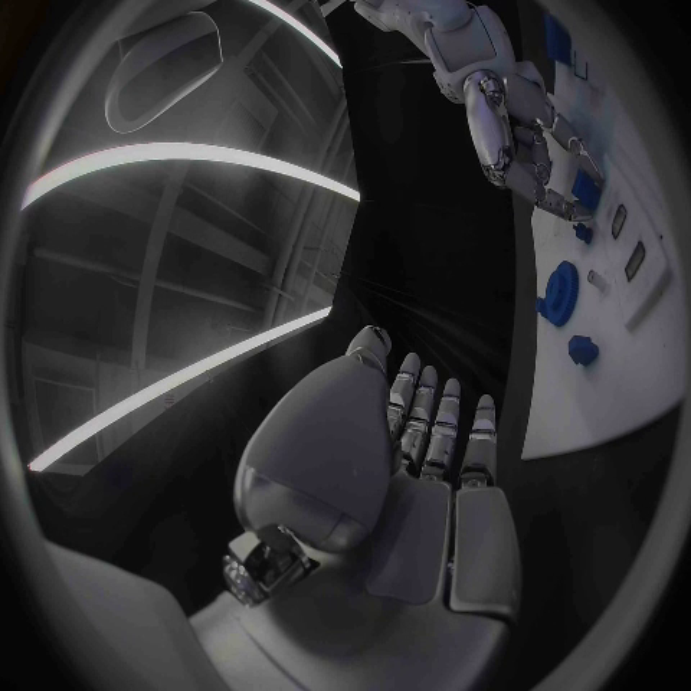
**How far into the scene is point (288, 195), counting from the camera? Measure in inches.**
84.7 in

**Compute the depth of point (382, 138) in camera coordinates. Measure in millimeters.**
975 mm

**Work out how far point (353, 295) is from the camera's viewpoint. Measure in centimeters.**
134.3 cm

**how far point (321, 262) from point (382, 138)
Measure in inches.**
77.1 in

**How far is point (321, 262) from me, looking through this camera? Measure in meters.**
2.836 m

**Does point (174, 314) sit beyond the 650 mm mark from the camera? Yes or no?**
Yes

